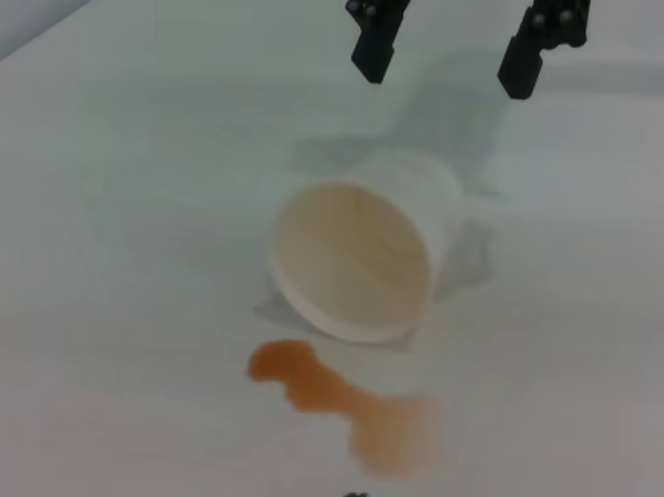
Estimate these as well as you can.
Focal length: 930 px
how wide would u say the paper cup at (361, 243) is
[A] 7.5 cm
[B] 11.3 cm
A

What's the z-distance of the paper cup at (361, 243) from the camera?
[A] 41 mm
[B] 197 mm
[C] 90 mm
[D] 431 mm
D

